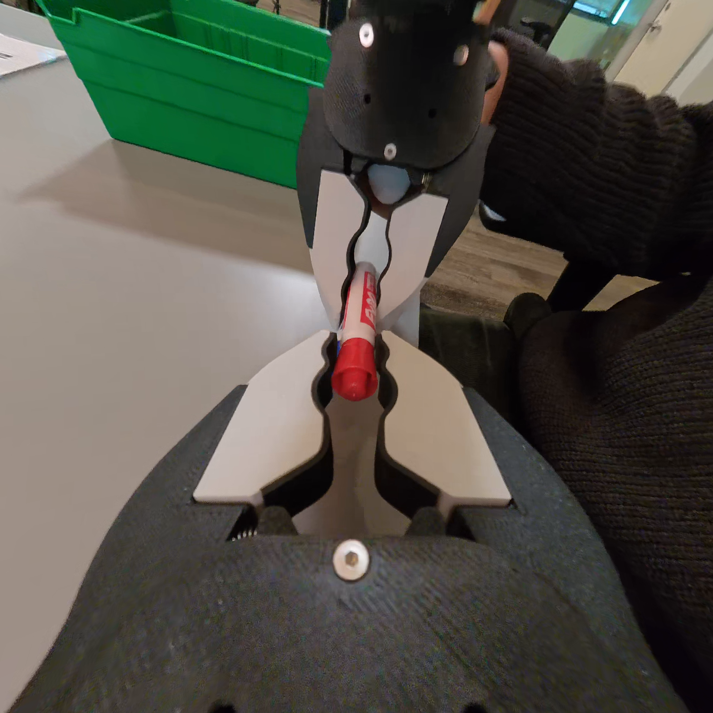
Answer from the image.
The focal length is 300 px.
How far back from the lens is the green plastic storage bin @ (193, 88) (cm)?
Roughly 27.8 centimeters from the viewpoint.
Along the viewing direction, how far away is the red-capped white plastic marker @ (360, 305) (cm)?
Looks like 15.4 centimeters.
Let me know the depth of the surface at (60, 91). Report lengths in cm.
Estimated at 36.8 centimeters.
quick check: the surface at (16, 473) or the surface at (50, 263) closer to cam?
The surface at (16, 473) is the nearer one.
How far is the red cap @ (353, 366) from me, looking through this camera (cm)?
11.4 centimeters.
